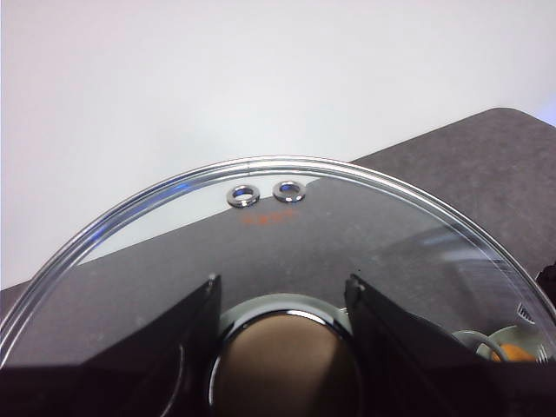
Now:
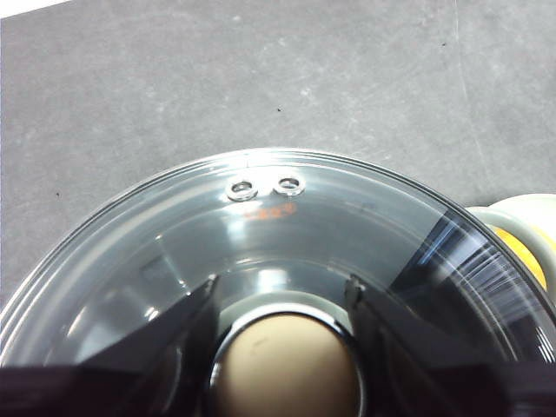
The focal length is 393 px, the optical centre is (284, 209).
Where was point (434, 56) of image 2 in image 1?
hidden
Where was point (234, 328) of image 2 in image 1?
moved
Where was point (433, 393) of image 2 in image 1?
on the gripper
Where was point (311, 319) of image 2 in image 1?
moved
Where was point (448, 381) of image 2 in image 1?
on the gripper
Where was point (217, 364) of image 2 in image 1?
moved
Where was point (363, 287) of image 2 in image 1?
on the gripper
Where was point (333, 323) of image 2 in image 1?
moved
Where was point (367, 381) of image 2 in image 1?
on the gripper
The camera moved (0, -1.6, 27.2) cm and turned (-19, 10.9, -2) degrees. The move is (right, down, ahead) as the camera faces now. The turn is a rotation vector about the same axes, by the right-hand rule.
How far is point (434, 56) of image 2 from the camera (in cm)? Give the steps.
In image 1: hidden, so can't triangulate
Estimated depth: about 47.0 cm
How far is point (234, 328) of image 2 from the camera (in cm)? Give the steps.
In image 1: it moved, so can't triangulate
Estimated depth: about 10.0 cm
